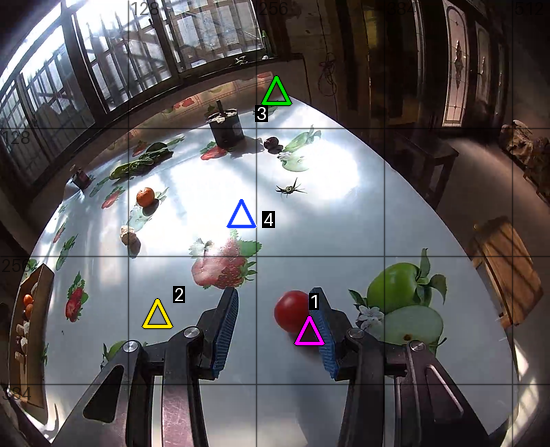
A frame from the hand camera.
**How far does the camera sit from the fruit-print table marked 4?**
About 239 mm from the camera.

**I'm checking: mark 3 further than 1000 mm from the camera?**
No

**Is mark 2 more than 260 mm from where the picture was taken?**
No

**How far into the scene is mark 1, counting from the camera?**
Looks like 132 mm.

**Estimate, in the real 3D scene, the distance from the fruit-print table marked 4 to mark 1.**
Looks like 152 mm.

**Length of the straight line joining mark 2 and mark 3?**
They're about 637 mm apart.

